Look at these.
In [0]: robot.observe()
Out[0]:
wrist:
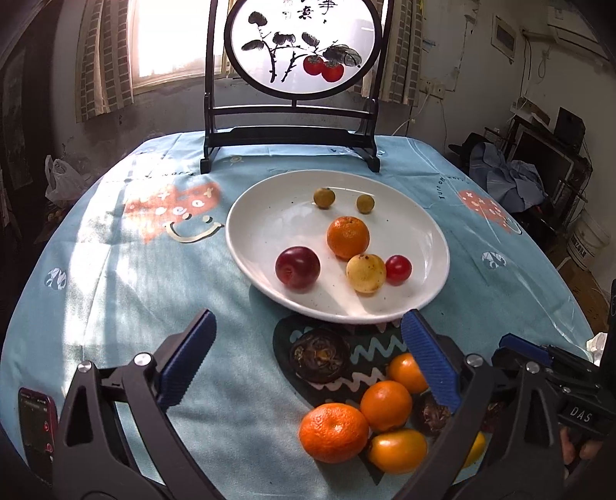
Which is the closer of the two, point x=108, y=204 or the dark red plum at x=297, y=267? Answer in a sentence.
Of the two, point x=108, y=204 and the dark red plum at x=297, y=267, the one nearest the camera is the dark red plum at x=297, y=267.
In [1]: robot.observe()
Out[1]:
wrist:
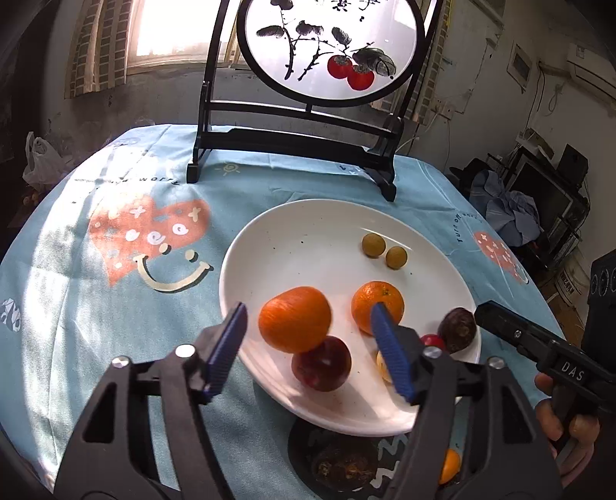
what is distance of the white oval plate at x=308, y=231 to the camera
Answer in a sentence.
The estimated depth of the white oval plate at x=308, y=231 from the camera is 27.2 cm.
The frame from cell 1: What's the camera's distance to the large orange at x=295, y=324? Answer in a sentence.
The z-distance from the camera to the large orange at x=295, y=324 is 10.7 cm.
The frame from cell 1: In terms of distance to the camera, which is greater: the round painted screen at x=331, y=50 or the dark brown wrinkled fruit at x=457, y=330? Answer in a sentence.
Between the round painted screen at x=331, y=50 and the dark brown wrinkled fruit at x=457, y=330, the greater distance from the camera belongs to the round painted screen.
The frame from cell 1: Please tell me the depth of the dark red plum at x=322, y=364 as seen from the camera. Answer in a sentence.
From where the picture was taken, the dark red plum at x=322, y=364 is about 13.3 cm away.
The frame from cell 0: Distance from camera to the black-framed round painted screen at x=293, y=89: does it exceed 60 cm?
No.
